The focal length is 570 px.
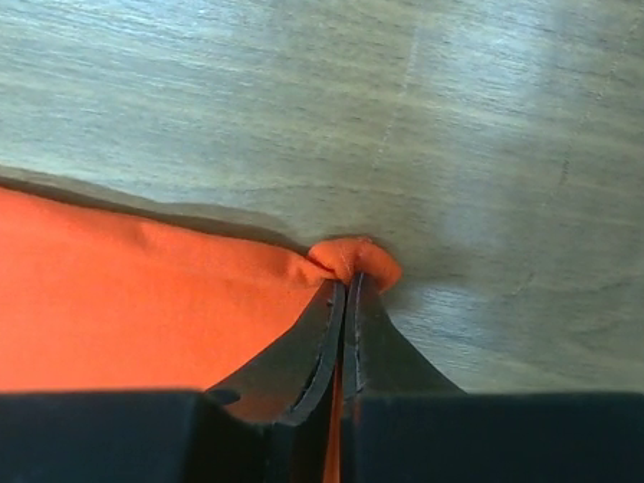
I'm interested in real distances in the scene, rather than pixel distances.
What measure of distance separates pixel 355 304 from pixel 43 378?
0.339ft

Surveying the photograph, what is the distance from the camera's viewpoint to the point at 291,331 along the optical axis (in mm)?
106

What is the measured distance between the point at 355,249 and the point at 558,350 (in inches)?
2.58

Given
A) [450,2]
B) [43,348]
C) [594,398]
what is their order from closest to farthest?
[594,398]
[450,2]
[43,348]

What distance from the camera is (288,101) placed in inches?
5.35

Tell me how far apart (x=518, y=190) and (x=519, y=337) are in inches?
1.71

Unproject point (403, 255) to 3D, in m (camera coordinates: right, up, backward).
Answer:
(0.022, -0.004, -0.149)

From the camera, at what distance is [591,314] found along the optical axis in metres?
0.152

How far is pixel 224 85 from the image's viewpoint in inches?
5.35

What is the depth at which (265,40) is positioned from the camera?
0.430 feet

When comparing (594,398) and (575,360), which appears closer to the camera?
(594,398)

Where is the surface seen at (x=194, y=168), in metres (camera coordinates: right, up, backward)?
(-0.032, 0.018, -0.145)

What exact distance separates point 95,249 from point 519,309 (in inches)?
4.49

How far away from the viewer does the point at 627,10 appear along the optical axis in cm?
12.1

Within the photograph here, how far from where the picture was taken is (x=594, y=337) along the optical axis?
154 mm

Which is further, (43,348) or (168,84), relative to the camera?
(43,348)

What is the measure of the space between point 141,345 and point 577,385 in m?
0.125

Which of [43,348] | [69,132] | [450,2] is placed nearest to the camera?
[450,2]

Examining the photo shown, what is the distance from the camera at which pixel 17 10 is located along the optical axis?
13.3 centimetres

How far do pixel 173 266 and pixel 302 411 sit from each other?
0.094 meters

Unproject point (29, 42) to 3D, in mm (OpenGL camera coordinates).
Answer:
(-69, 47, -136)

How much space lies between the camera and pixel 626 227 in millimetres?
141

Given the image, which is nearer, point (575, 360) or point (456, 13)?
point (456, 13)
